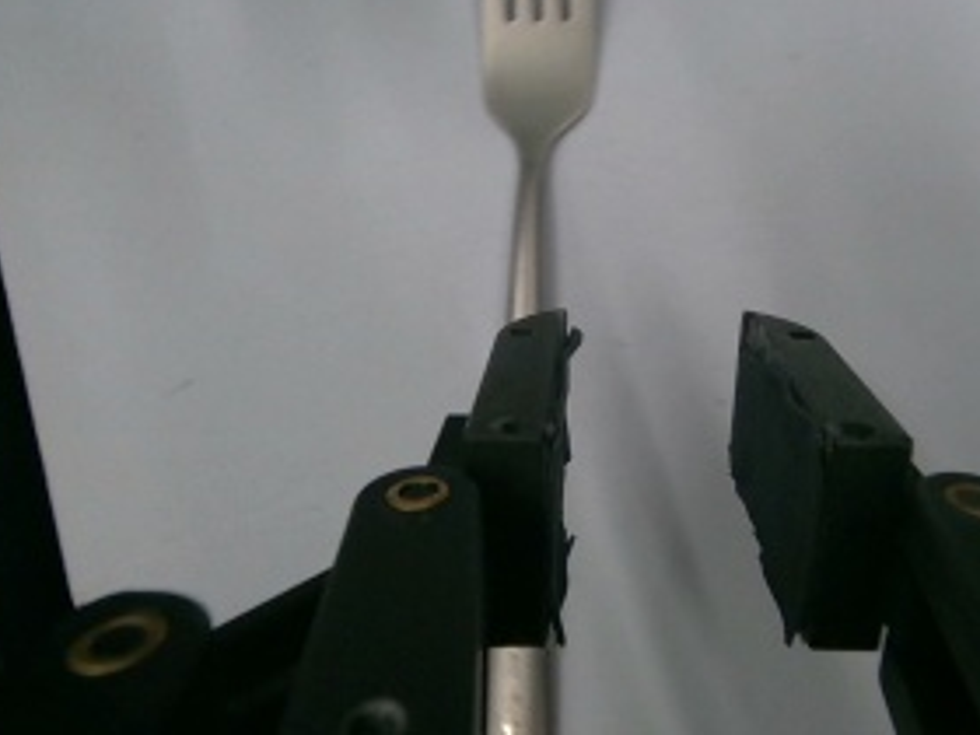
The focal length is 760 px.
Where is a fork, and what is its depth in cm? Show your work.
Location: (537, 26)
Edges: (488, 106), (586, 106)
Span in pixels = 586 - 488 = 98 px
Actual span ≈ 2.0 cm
Depth = focal length * actual span / span in pixels = 760 * 2.0 / 98 = 15.5 cm
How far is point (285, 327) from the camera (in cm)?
15.4
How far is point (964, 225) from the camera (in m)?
0.15
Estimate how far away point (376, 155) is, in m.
0.16
